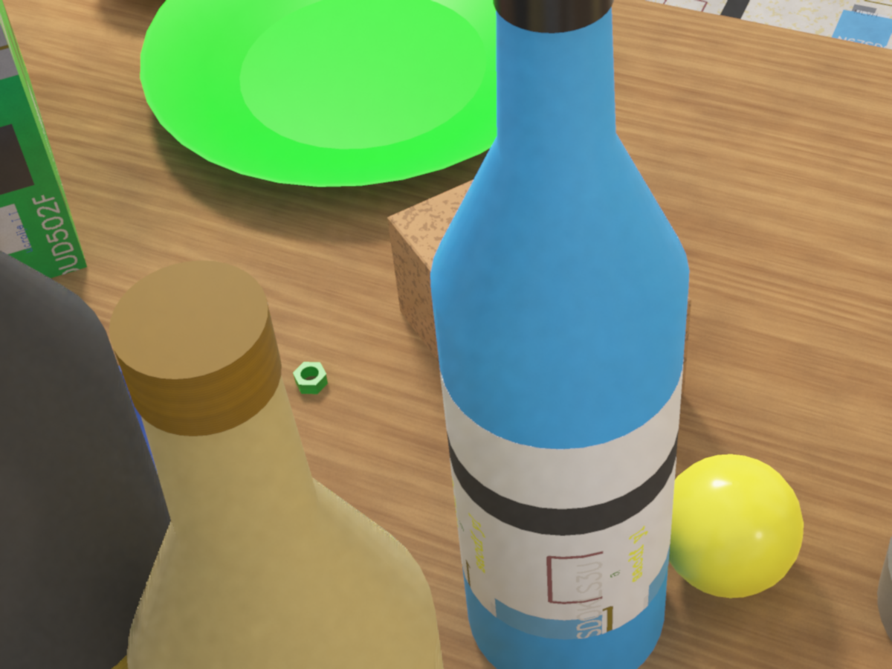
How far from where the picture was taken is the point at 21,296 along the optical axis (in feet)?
1.14

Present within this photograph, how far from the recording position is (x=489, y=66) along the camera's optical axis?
0.80 metres

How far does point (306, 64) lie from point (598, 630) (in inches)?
15.72

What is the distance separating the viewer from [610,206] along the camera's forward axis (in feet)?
1.31

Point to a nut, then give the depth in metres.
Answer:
(308, 372), 0.665 metres

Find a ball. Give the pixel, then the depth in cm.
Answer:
[734, 526], 54.1 cm

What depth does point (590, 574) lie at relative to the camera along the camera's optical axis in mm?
496

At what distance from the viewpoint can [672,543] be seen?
55.7 centimetres

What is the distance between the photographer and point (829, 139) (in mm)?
746

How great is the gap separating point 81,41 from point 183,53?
7.7 cm

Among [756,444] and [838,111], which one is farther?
[838,111]

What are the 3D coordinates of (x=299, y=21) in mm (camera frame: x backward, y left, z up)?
(-834, 82, 174)

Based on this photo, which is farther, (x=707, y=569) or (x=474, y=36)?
(x=474, y=36)

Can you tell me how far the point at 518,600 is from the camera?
0.52 metres

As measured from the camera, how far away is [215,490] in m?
0.30

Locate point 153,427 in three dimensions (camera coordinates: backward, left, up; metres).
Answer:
(-0.290, 0.056, -0.018)

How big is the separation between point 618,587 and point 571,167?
17.6 centimetres

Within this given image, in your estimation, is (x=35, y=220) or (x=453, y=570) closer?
(x=453, y=570)

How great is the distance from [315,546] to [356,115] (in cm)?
47.9
